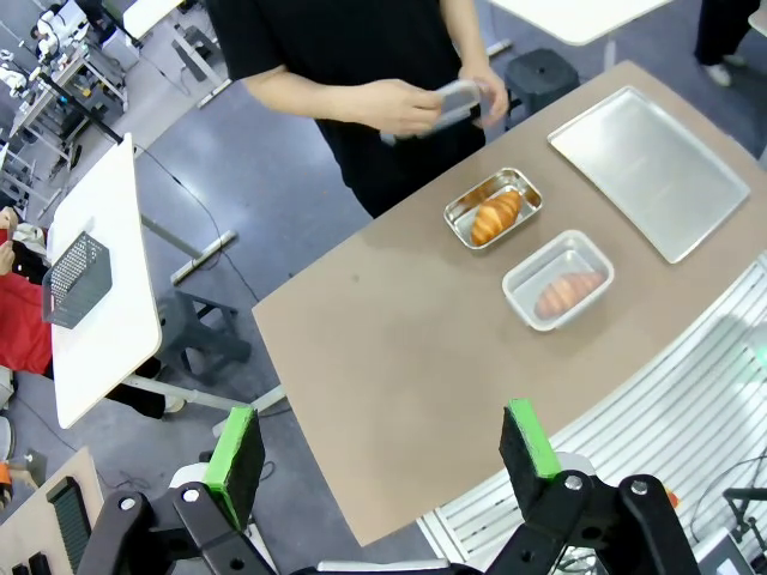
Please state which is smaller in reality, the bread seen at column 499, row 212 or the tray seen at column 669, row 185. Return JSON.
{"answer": "bread"}
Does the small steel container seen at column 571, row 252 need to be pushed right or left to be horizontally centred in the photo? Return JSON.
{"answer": "left"}
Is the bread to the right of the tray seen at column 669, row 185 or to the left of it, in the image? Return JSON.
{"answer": "left"}
